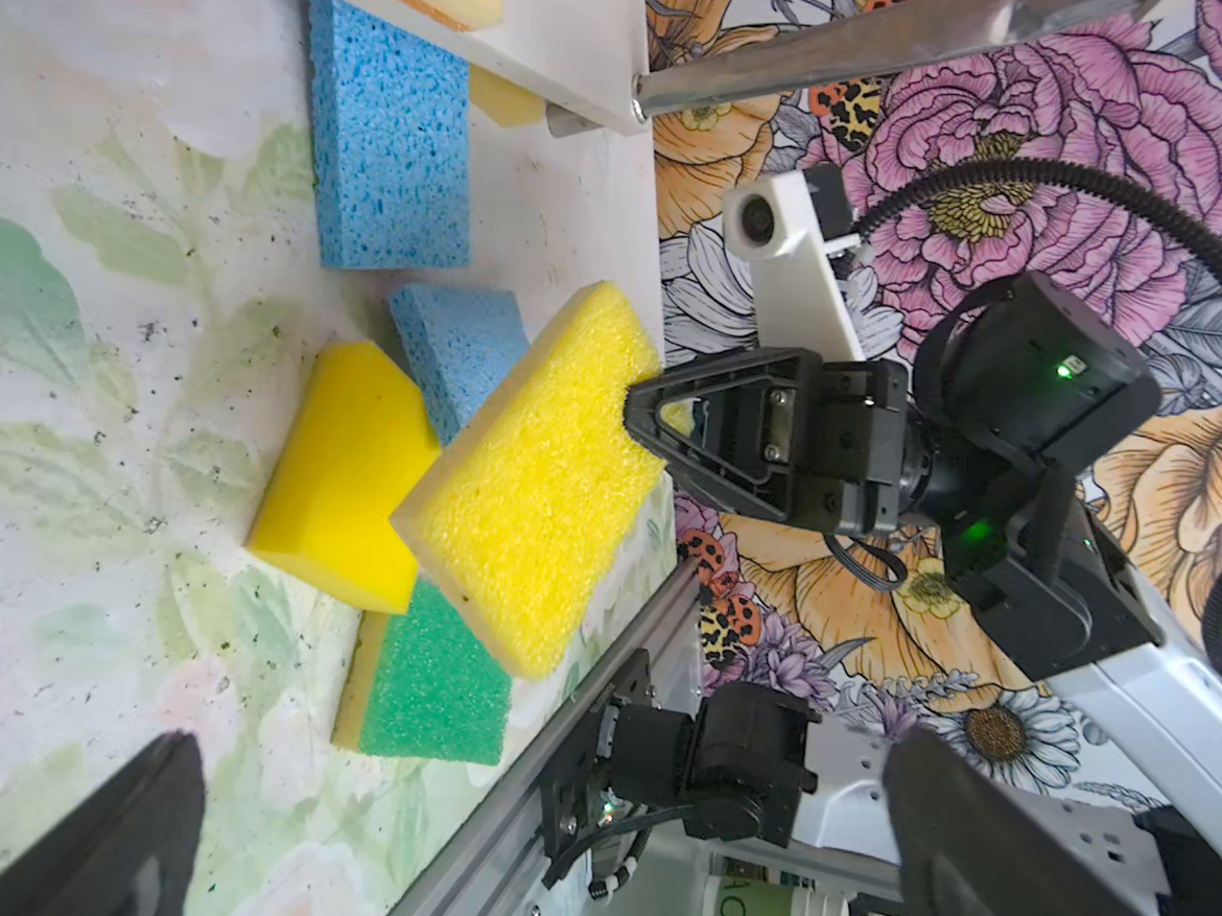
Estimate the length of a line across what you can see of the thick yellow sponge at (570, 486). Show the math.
Actual size ≈ 6.8 cm
Endpoints: (479, 411), (627, 533)
Size in pixels = √((627 − 479)² + (533 − 411)²) = 192 px
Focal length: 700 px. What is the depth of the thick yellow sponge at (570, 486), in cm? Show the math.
Distance from the camera = focal length × actual size ÷ size in pixels = 700 × 6.8 ÷ 192 = 24.8 cm
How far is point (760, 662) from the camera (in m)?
0.820
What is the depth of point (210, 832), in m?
0.239
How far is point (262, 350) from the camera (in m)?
0.267
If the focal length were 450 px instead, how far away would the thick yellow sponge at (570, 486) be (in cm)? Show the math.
Distance from the camera = focal length × actual size ÷ size in pixels = 450 × 6.8 ÷ 192 = 15.9 cm
